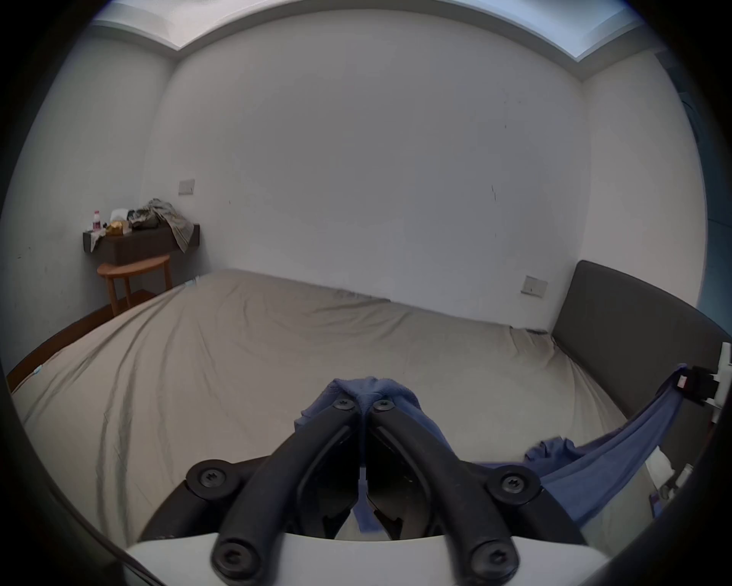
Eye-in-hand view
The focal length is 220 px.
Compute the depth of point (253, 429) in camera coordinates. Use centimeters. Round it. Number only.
32

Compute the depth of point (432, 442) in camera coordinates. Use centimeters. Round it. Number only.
6

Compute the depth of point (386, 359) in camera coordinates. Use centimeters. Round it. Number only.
62

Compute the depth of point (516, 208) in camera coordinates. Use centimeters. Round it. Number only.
84

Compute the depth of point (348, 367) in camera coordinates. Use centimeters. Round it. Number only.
56

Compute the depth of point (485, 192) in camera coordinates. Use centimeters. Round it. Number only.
85

